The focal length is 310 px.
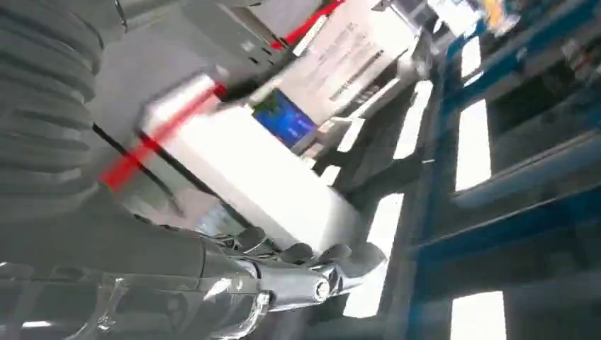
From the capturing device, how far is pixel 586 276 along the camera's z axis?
1.577 meters

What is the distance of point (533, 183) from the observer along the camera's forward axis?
201.4 centimetres

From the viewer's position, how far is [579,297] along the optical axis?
5.089ft

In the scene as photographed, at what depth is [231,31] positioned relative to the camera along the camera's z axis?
43.55 inches
